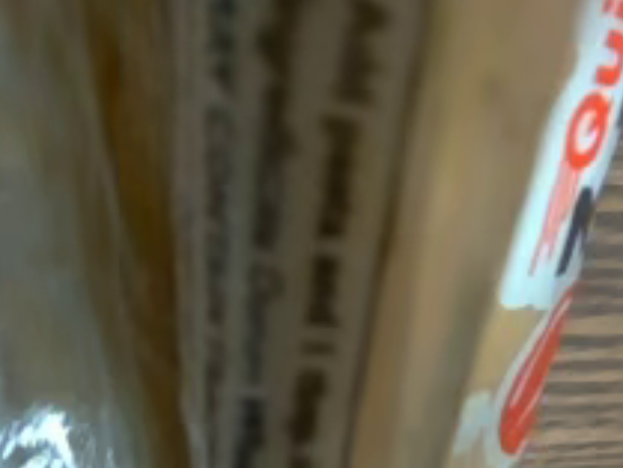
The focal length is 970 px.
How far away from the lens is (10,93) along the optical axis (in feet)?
0.342

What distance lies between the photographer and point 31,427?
125mm

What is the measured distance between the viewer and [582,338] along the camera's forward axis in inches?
5.32

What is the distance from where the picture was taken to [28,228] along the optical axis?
0.112 m

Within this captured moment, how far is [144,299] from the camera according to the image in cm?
11.7
